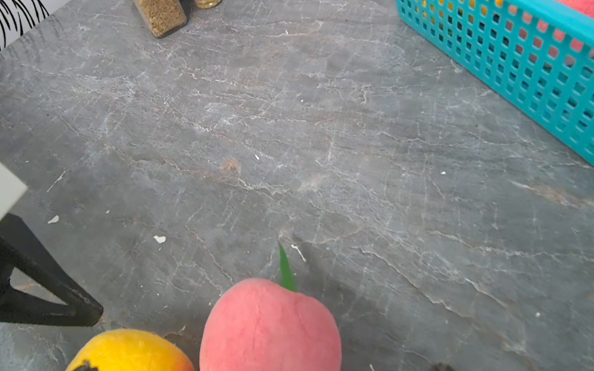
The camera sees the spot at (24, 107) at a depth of 394 millimetres.
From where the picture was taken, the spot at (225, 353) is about 166 millimetres away.
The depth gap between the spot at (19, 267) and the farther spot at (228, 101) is 162 millimetres.
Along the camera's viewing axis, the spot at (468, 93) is 305 millimetres out.
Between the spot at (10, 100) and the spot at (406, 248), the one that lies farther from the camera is the spot at (10, 100).
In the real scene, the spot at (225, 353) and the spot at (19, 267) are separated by 127 millimetres, point to point.
